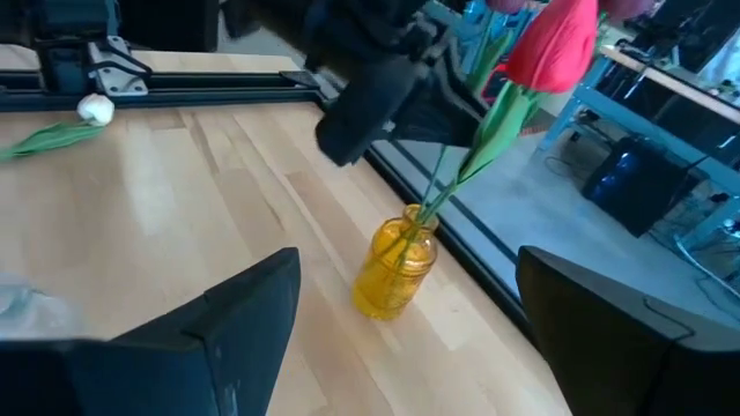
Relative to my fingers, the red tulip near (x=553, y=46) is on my right.
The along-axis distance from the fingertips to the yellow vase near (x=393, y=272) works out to 21.8 cm.
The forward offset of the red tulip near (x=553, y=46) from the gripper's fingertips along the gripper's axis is 10.0 cm.
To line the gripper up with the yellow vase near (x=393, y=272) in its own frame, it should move 1.3 cm right and 13.1 cm down.
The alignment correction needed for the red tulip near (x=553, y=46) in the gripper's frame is 7.9 cm right and 6.4 cm up.
